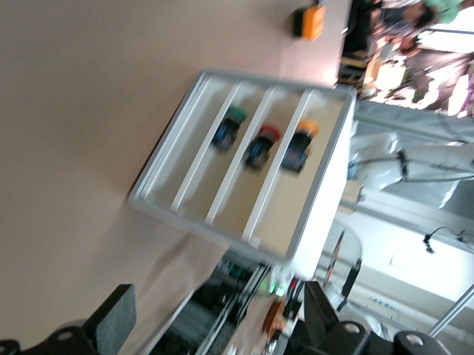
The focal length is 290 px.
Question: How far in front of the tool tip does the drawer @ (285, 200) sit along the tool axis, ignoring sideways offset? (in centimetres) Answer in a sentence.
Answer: The gripper's remaining advance to be level with the drawer @ (285, 200) is 25.0 cm.

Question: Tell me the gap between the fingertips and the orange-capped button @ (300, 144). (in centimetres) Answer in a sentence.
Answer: Measured from the fingertips, the orange-capped button @ (300, 144) is 30.4 cm away.

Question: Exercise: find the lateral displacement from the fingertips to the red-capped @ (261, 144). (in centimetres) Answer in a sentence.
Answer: The lateral move that lines the hand up with the red-capped @ (261, 144) is 4.5 cm to the right.

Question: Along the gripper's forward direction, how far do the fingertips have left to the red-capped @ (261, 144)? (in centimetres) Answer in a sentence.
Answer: For the fingertips to be even with the red-capped @ (261, 144), the arm must advance 31.3 cm.

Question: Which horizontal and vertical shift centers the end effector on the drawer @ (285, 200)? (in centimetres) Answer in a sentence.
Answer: The in-plane displacement between the gripper axis and the drawer @ (285, 200) amounts to 7.6 cm to the right and 1.3 cm up.

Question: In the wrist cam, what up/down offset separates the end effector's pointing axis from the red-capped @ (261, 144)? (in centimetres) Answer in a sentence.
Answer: According to the wrist camera, the red-capped @ (261, 144) sits relative to the claw's center line at 9.4 cm up.

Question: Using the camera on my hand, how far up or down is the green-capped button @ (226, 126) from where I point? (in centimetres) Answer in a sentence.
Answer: In the wrist camera image, the vertical offset of the green-capped button @ (226, 126) from the gripper's pointing line is 12.6 cm up.

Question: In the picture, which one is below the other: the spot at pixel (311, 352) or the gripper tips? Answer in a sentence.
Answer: The spot at pixel (311, 352) appears below the gripper tips in the picture.

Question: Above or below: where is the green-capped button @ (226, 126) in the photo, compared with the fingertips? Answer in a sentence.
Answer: In the photo, the green-capped button @ (226, 126) is above the fingertips.

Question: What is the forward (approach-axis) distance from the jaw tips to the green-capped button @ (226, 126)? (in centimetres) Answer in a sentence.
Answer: Moving straight along its axis, the tool tip reaches the level of the green-capped button @ (226, 126) after 33.4 cm.

